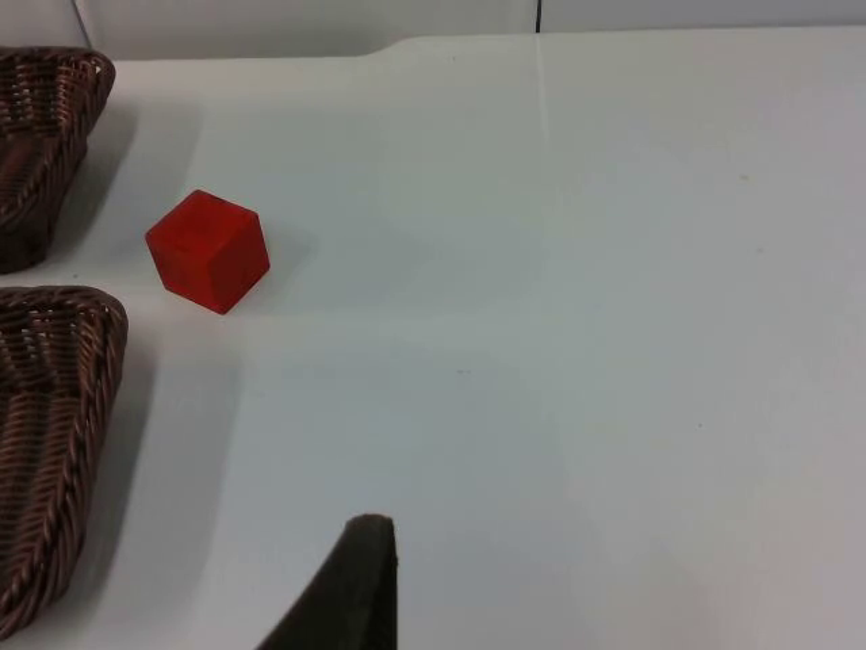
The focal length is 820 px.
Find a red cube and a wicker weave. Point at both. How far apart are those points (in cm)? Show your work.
Red cube: at (209, 251), depth: about 49.5 cm
Wicker weave: at (61, 332), depth: about 45.6 cm
Gap in the image plane: about 8.5 cm
Depth gap = 49.5 - 45.6 = 3.9 cm
Distance = sqrt(gap in the image plane^2 + depth gap^2) = sqrt(8.5^2 + 3.9^2) = 9.4 cm
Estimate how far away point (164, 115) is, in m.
0.665
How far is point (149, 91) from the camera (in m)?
0.689
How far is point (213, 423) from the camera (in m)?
0.472
